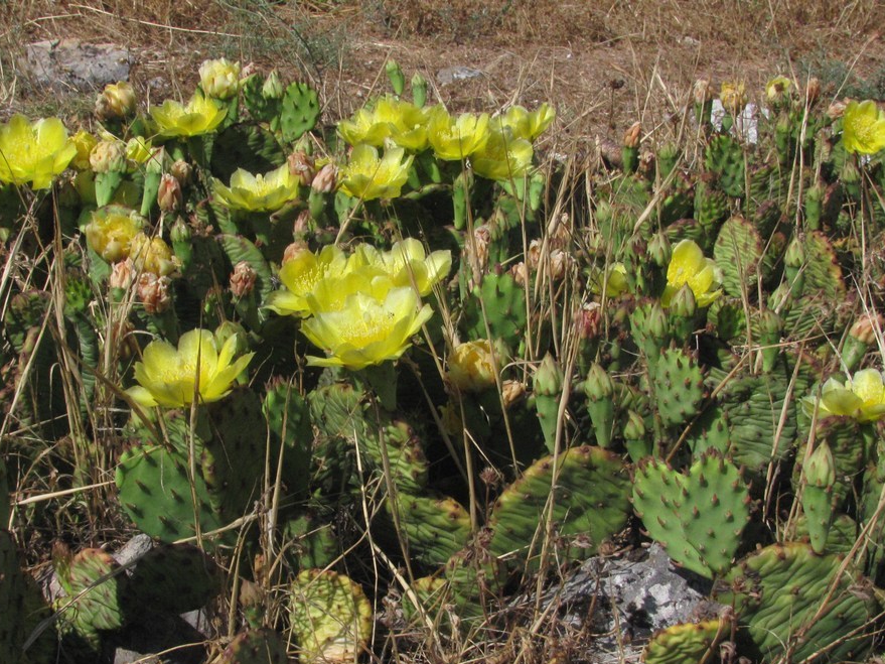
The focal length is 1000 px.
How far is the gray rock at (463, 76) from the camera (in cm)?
460.2
